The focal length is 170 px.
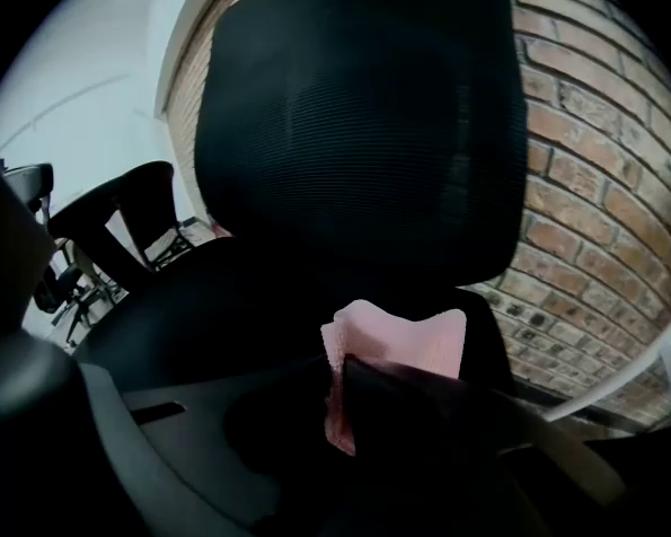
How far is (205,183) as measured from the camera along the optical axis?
0.244m

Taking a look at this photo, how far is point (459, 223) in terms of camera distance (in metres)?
0.146

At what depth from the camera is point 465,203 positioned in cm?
13.3

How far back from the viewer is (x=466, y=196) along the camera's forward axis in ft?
0.423

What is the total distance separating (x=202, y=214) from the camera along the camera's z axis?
154.8 centimetres

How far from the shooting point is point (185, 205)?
5.577ft

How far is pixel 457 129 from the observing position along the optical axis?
0.334ft
